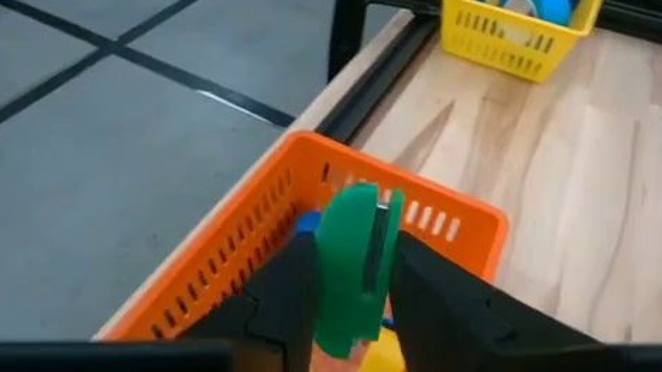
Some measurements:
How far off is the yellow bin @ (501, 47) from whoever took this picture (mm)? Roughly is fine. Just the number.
367
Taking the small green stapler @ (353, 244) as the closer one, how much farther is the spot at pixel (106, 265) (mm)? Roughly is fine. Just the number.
1078
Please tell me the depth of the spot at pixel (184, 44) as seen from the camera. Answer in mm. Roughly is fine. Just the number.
1876
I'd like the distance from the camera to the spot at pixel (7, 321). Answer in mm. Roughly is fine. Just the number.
1066
